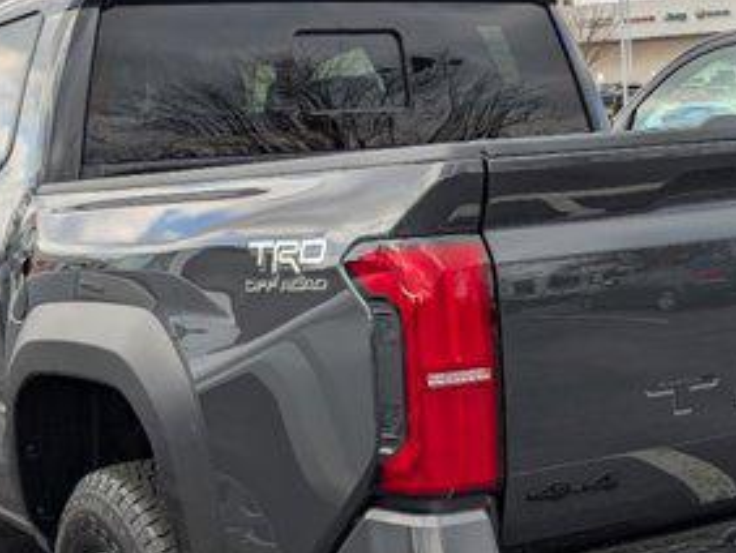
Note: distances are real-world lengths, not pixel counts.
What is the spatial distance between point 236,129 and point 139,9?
0.37 metres

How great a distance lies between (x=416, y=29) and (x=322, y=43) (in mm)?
274

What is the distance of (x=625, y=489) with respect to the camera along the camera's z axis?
7.49ft

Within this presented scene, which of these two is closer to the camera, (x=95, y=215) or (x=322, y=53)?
(x=95, y=215)

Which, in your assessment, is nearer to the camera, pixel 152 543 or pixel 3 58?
pixel 152 543

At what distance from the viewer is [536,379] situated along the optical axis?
2.17 metres

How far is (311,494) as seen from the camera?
2.28 metres

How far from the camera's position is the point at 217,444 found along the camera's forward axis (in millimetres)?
2488

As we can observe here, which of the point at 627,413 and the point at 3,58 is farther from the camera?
the point at 3,58

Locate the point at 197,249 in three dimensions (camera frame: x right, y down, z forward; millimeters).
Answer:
(-312, -48, 2620)

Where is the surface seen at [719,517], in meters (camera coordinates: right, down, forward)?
(0.63, 0.43, 2.44)

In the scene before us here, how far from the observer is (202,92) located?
3.60m

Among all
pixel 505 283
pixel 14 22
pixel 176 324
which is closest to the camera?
pixel 505 283

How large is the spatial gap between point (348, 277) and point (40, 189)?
1.39m

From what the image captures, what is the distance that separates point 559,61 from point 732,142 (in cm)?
182

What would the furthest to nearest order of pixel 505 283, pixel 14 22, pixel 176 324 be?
pixel 14 22
pixel 176 324
pixel 505 283

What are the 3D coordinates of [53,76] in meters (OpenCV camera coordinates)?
(-0.75, -0.47, 3.49)

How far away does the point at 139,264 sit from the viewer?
2.79 meters

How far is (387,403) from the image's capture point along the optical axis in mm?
2156

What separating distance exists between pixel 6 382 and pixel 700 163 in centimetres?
183

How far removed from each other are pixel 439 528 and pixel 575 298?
420 millimetres

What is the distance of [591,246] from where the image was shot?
2215 millimetres

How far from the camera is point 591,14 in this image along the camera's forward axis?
6822cm
